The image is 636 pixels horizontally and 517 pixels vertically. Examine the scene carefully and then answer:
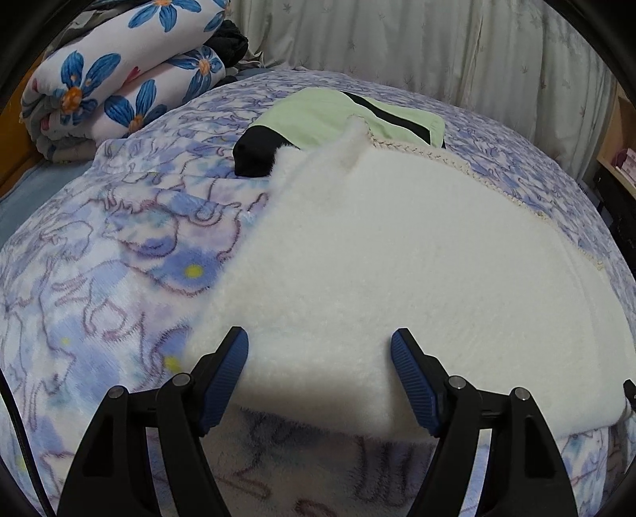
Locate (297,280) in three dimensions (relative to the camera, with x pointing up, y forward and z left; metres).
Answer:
(-0.006, 0.132, 0.010)

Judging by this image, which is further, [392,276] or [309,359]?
[392,276]

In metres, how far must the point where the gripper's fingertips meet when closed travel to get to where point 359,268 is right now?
0.046

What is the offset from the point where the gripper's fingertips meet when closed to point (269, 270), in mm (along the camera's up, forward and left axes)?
(35, 1, 26)

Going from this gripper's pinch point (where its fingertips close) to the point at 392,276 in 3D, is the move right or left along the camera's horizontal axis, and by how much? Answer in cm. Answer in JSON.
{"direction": "right", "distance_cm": 4.6}

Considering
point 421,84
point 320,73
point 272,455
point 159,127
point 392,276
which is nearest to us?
point 272,455

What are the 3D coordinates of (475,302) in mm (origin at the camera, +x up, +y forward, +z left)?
(-21, 135, -104)

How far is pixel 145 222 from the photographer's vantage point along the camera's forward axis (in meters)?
0.180

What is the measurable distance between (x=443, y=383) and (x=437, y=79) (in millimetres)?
1380

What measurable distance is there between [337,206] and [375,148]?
0.414 feet

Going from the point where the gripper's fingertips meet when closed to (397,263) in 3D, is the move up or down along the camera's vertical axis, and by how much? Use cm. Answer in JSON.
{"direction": "up", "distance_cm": 3.9}

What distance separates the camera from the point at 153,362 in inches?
4.47

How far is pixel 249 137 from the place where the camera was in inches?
9.55

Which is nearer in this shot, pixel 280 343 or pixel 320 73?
pixel 280 343

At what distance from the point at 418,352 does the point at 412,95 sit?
3.466ft

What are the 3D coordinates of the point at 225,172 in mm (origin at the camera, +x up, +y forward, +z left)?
(115, 259, 108)

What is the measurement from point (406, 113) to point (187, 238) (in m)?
0.413

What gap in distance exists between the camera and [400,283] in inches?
5.46

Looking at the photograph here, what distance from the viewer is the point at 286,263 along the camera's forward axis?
0.137m

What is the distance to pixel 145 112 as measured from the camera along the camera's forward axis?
382 mm

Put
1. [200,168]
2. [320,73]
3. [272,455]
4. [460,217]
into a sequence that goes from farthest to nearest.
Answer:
[320,73], [200,168], [460,217], [272,455]

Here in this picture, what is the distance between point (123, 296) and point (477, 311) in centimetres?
24.2

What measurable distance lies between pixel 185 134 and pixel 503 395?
484 mm

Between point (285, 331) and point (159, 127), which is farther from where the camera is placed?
point (159, 127)

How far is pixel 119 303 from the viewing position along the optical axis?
0.131 metres

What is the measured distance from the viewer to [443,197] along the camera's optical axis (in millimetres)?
203

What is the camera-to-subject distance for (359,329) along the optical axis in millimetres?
117
